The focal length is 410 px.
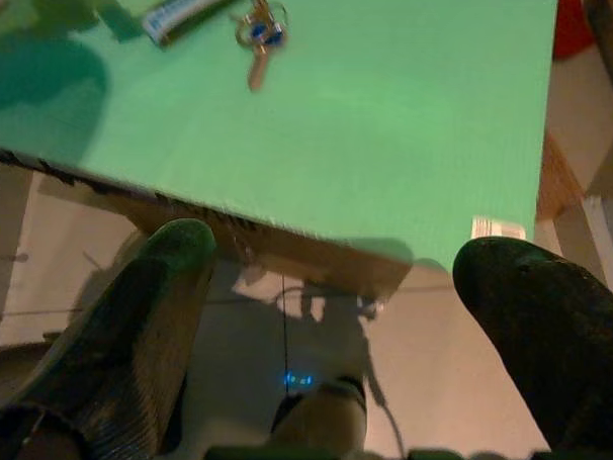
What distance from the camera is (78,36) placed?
22.5 centimetres

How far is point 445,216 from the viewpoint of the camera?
185mm

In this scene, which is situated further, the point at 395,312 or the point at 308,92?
the point at 395,312

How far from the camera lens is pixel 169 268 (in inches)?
3.00

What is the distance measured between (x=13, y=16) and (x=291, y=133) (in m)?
0.184

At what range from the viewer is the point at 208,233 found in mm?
105

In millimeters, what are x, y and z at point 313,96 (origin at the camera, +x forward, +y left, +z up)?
(199, -3, 65)

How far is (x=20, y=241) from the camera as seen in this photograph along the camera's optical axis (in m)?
0.796

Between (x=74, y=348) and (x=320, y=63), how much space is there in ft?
0.602

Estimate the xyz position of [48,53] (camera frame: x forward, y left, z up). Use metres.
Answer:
(0.223, 0.142, 0.097)

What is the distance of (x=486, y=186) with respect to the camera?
189 mm

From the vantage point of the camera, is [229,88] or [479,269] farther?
[229,88]

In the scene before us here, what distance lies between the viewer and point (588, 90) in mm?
802

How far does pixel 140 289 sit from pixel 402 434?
2.063 ft

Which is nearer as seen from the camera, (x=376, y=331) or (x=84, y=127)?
(x=84, y=127)

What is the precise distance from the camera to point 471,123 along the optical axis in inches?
7.84
